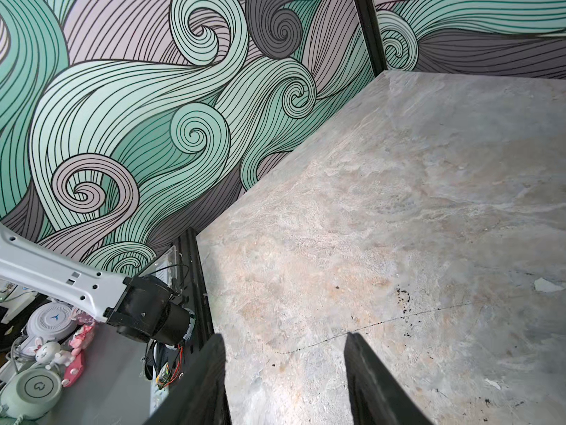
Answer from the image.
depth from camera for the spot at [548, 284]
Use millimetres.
251 mm
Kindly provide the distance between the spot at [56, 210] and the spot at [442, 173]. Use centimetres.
83.3 cm
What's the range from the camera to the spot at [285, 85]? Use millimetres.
654 mm
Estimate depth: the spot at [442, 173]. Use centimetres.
39.5 cm
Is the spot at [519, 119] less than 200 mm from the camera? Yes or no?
No
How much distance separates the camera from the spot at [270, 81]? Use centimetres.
63.5 cm
